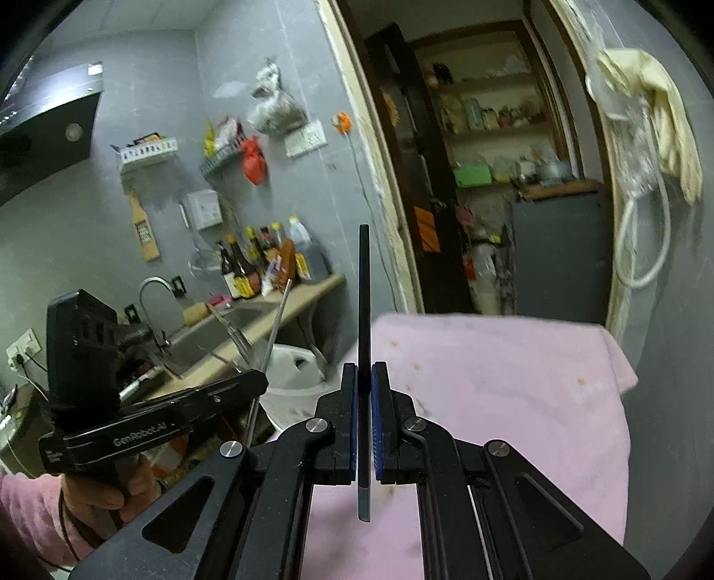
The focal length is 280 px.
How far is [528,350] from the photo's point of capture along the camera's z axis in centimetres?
37.6

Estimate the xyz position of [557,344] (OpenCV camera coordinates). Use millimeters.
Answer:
(322, 71, 360)

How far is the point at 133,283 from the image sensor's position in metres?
0.77

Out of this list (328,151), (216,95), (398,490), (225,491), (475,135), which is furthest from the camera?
(475,135)

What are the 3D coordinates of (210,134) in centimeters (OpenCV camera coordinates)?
(-64.2, -71.6, 89.2)

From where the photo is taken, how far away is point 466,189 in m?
1.79

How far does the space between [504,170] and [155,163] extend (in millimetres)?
2010

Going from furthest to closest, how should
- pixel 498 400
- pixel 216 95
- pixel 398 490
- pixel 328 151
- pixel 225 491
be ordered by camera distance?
pixel 216 95 → pixel 328 151 → pixel 498 400 → pixel 398 490 → pixel 225 491

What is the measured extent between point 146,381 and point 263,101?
3.059ft

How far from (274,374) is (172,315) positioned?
0.85 meters

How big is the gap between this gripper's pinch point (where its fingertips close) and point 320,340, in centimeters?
112.4

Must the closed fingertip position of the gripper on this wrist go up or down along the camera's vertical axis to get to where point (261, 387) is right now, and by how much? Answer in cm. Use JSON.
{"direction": "down", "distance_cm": 2.2}

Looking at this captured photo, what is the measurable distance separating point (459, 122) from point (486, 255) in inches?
37.75

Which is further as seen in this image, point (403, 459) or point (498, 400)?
point (498, 400)

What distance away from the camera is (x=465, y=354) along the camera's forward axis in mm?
419

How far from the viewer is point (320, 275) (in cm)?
96.0

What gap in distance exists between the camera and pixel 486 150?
157.9 centimetres

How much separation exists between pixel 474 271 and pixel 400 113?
1.04 meters

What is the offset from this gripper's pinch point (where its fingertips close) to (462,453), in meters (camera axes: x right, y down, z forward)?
(0.029, 0.009, -0.060)

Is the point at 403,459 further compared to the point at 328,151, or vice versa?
the point at 328,151

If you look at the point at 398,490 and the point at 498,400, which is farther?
the point at 498,400

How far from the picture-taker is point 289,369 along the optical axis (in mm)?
366

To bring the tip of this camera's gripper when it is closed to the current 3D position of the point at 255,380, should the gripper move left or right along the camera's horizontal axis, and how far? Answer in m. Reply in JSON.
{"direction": "left", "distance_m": 0.072}

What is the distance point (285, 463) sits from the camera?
6.1 cm

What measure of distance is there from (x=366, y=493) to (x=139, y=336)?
584 mm

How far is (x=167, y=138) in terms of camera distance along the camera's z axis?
72.8 centimetres

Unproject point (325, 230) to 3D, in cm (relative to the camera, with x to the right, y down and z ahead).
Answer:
(-12.2, -24.9, 94.6)
